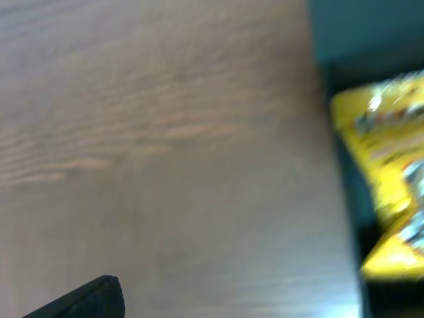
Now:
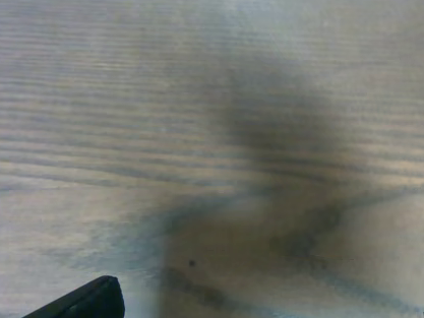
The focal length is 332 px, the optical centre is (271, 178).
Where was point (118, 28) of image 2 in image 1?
[91, 236]
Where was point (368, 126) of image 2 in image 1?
[243, 283]
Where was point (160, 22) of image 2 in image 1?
[112, 227]
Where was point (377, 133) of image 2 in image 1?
[249, 287]
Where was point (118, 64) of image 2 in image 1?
[96, 261]
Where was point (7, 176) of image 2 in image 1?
out of view
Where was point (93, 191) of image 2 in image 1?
out of view
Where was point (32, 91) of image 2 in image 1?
[60, 286]
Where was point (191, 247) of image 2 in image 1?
out of view
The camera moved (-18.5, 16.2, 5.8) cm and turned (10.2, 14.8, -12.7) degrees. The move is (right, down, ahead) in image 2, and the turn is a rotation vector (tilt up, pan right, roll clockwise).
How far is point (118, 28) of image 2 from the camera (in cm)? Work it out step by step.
In image 1: (91, 236)
Lens distortion: small
Corrected for the turn = (91, 236) rotated by (-10.2, -14.8, 12.7) degrees = (-72, 255)
Disparity in y = 255 - 28 = 227 px
Pixels from centre = 255 - 178 = 77 px
Depth = (focal length × move down - pixels from centre × move ahead) / disparity = (332 × 16.2 - 77 × 5.8) / 227 = (5378.4 - 446.6) / 227 = 4931.8 / 227 = 21.7 cm
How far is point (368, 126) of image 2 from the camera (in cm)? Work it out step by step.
In image 1: (243, 283)
Lens distortion: small
Corrected for the turn = (243, 283) rotated by (-10.2, -14.8, 12.7) degrees = (113, 342)
Disparity in x = 113 - 368 = -255 px
Pixels from centre = 113 - 271 = -158 px
Depth = (focal length × move right - pixels from centre × move ahead) / disparity = (332 × (-18.5) - (-158) × 5.8) / (-255) = (-6142 - (-916.4)) / (-255) = -5225.6 / (-255) = 20.5 cm
